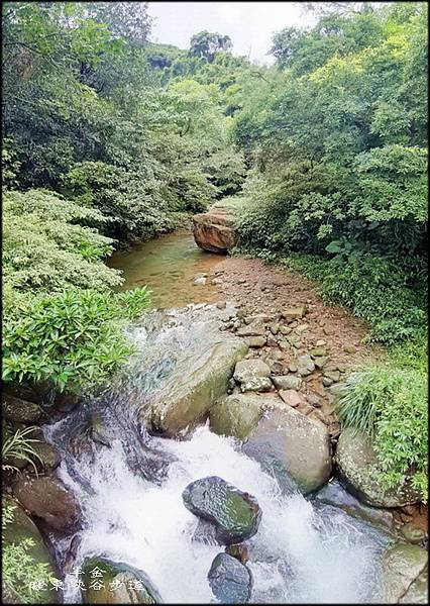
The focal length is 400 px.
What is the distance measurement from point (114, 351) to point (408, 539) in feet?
8.74

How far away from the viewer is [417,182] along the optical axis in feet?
13.4

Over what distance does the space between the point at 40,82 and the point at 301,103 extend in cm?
325

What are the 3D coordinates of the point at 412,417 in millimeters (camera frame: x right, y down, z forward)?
(1611, 935, 3260)

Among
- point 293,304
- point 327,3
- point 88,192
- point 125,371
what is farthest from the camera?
point 88,192

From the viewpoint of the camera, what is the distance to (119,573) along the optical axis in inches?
106

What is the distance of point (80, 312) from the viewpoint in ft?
10.5

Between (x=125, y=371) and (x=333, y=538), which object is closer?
(x=333, y=538)

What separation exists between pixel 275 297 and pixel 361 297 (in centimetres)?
137

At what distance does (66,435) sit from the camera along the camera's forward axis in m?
3.81

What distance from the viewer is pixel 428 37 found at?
147 cm

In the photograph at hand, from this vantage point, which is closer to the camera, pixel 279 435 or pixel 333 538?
pixel 333 538

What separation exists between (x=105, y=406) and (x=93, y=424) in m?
0.25

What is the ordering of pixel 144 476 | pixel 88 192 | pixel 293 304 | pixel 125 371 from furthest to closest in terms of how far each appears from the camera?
pixel 88 192
pixel 293 304
pixel 125 371
pixel 144 476

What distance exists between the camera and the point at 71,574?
2.83 m

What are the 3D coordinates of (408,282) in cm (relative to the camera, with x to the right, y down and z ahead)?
(235, -25, 486)

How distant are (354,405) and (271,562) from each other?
4.98 feet

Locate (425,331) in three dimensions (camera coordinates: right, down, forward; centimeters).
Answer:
(163, 22, 309)

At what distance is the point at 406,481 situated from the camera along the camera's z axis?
323 centimetres

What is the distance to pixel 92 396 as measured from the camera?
4.24 metres

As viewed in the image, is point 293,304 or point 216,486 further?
point 293,304

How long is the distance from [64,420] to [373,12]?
4.47m

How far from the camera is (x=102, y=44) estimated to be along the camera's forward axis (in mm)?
4129
